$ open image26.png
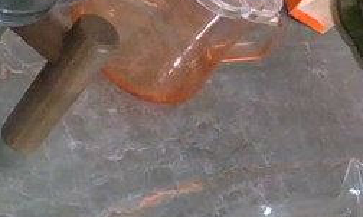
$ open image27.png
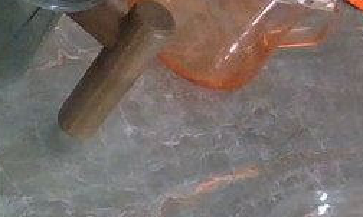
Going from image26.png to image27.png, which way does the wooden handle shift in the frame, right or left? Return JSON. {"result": "right"}
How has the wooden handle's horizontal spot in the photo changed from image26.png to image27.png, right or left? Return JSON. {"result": "right"}
